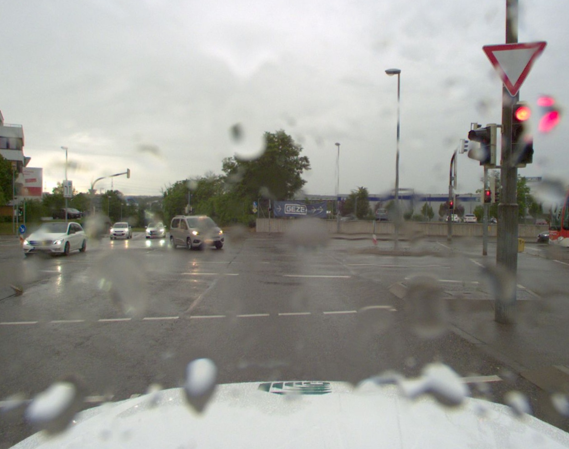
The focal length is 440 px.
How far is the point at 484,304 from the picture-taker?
24.3 ft

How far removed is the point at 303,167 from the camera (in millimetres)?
50369

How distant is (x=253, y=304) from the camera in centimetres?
784

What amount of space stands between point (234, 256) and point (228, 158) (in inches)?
1658

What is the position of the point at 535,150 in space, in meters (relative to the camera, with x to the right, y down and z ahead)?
(3.54, -1.03, 6.18)

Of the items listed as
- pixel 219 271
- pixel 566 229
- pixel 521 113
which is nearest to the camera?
pixel 521 113

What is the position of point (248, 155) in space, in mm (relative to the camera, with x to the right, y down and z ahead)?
(-4356, -8218, 52898)

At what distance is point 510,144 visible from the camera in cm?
607

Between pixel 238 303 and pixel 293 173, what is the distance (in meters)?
41.1

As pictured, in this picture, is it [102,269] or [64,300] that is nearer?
[64,300]

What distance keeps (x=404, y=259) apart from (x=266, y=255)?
217 inches

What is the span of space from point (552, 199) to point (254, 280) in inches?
721

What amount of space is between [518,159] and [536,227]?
29.8 meters

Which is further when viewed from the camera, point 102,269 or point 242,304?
point 102,269

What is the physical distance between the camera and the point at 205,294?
8893 mm

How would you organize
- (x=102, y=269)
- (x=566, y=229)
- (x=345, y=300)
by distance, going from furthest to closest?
(x=566, y=229), (x=102, y=269), (x=345, y=300)

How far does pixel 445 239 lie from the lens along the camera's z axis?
3141 centimetres

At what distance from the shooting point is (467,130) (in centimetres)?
654

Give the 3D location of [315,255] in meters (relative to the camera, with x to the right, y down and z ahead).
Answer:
(1.29, 1.25, 18.21)

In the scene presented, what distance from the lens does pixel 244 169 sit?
50861mm

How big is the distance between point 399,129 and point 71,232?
53.3 ft

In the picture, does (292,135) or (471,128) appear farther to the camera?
(292,135)

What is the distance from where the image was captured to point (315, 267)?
13512mm
